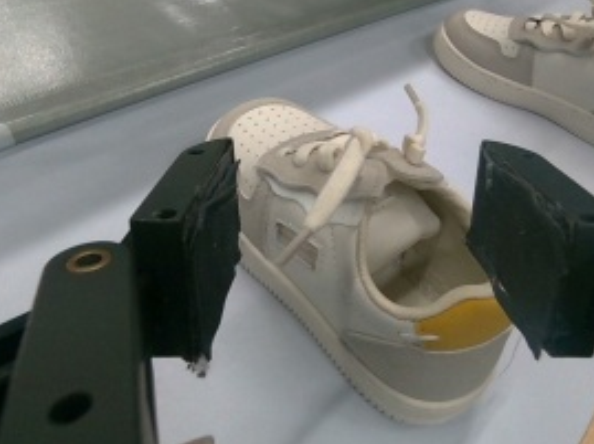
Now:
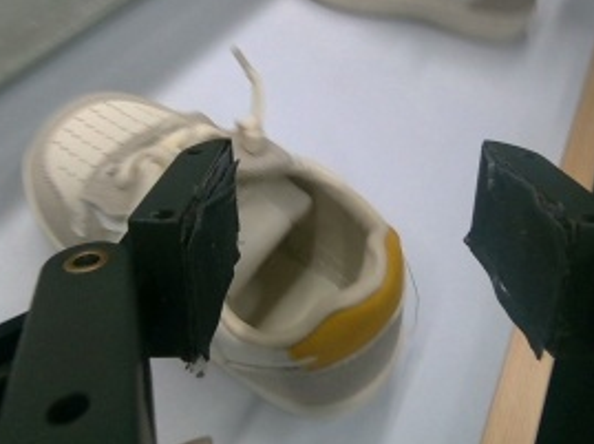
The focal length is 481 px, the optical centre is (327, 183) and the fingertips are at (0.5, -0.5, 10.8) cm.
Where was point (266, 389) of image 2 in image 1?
[369, 370]
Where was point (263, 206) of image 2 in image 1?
[402, 214]
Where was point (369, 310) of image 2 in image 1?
[493, 309]
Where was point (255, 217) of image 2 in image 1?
[393, 221]
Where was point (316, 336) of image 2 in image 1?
[444, 317]
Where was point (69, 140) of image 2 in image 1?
[250, 125]
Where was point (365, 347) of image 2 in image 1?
[478, 347]
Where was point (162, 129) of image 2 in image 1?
[332, 133]
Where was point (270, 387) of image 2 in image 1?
[377, 367]
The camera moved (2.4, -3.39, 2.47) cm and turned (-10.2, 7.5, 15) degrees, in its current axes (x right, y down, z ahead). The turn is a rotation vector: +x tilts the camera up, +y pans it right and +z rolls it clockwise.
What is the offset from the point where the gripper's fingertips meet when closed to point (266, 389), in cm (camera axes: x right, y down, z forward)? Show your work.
Same point in image 1: (369, 370)
Lens distortion: small
With the camera's turn undone = (369, 370) rotated by (10.2, -7.5, -15) degrees = (339, 269)
Parallax in y = 269 - 389 = -120 px
Pixels from centre = 269 - 183 = 86 px
Depth = (focal length * move down - pixels from centre * move ahead) / parallax = (481 * (-3.39) - 86 * 2.47) / (-120) = (-1630.59 - 212.42) / (-120) = -1843.01 / (-120) = 15.4 cm
Right of the camera = (x - centre x) * depth / focal length = (266 - 327) * 15.4 / 481 = -2.0 cm
Down from the camera = (y - centre y) * depth / focal length = (389 - 183) * 15.4 / 481 = 6.6 cm
From the fingertips = (right, down, depth) - fingertips = (-2.0, 6.6, 15.4) - (0.5, -0.5, 10.8) = (-2.5, 7.1, 4.6) cm
Between the fingers? no
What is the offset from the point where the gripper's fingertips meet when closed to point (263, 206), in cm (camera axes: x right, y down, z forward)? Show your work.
Same point in image 1: (402, 214)
Lens distortion: small
With the camera's turn undone = (402, 214) rotated by (10.2, -7.5, -15) degrees = (334, 117)
Parallax in y = 117 - 206 = -89 px
Pixels from centre = 117 - 183 = -66 px
Depth = (focal length * move down - pixels from centre * move ahead) / parallax = (481 * (-3.39) - (-66) * 2.47) / (-89) = (-1630.59 - (-163.02)) / (-89) = -1467.57 / (-89) = 16.5 cm
Right of the camera = (x - centre x) * depth / focal length = (263 - 327) * 16.5 / 481 = -2.2 cm
Down from the camera = (y - centre y) * depth / focal length = (206 - 183) * 16.5 / 481 = 0.8 cm
From the fingertips = (right, down, depth) - fingertips = (-2.2, 0.8, 16.5) - (0.5, -0.5, 10.8) = (-2.7, 1.3, 5.7) cm
Between the fingers? no
